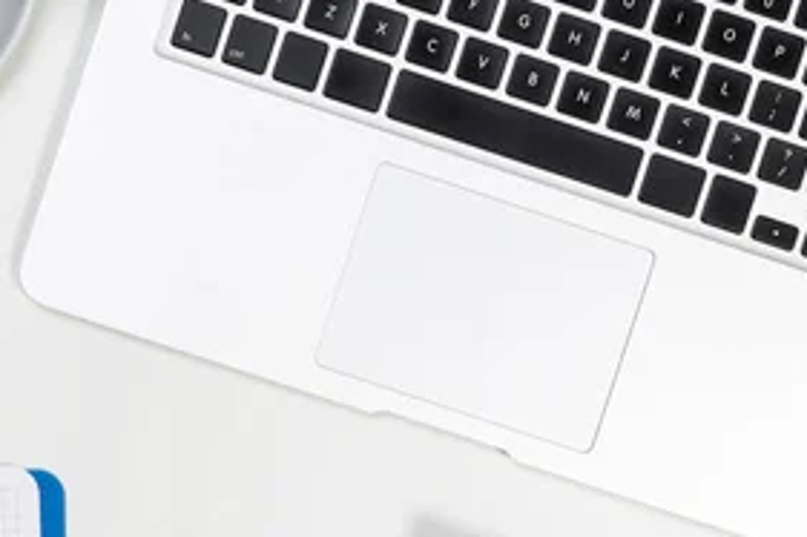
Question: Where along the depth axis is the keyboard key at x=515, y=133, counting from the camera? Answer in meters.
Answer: around 0.946 m

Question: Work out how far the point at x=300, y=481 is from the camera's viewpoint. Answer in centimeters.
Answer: around 97.9 cm

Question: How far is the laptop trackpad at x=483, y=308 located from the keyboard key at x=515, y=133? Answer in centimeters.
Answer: around 6.3 cm

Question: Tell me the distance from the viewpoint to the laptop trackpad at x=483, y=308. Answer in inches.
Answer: around 37.8 in

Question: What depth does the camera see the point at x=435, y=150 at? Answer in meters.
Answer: around 0.949 m

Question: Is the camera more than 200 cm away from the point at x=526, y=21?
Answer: no

